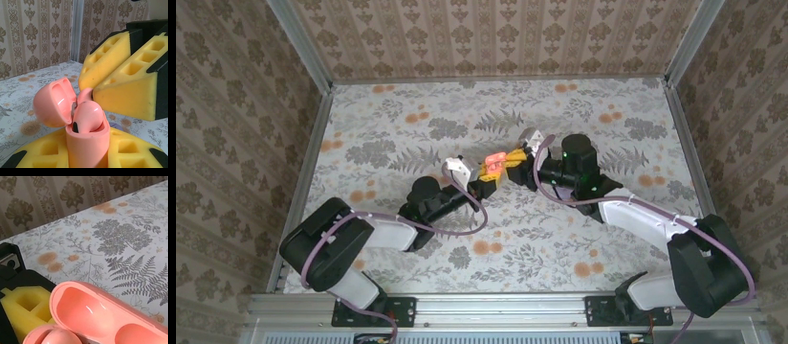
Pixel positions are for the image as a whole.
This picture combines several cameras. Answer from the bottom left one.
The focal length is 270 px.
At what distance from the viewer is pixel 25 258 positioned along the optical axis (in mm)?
557

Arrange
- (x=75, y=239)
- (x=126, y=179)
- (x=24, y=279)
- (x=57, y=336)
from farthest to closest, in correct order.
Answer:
(x=126, y=179) > (x=75, y=239) > (x=24, y=279) > (x=57, y=336)

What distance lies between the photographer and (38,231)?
63.9 cm

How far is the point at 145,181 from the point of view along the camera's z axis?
0.78 meters

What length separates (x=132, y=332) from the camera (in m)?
0.10

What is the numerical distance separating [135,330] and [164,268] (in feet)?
1.15

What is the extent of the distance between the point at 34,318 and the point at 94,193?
65.9 centimetres

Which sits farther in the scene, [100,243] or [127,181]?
[127,181]

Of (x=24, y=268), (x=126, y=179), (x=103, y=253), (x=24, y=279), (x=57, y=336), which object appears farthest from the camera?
(x=126, y=179)

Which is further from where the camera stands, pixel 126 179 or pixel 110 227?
pixel 126 179

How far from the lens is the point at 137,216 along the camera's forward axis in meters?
0.59

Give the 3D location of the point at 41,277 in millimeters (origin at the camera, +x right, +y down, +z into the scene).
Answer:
(-22, 9, 148)

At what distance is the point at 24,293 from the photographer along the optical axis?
0.14 meters

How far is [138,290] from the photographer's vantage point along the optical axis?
402mm

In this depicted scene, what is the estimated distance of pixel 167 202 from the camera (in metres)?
0.61

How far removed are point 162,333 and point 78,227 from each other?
0.53 metres

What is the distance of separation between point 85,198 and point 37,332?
66.8cm

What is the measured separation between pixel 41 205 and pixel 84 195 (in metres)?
0.12

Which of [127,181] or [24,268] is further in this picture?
[127,181]

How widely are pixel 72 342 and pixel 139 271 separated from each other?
352 mm

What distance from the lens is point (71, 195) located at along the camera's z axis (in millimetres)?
730

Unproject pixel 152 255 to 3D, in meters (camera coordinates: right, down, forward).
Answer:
(0.122, -0.007, 0.462)

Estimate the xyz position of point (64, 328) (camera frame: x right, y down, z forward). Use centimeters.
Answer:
(-0.7, 2.7, 10.8)
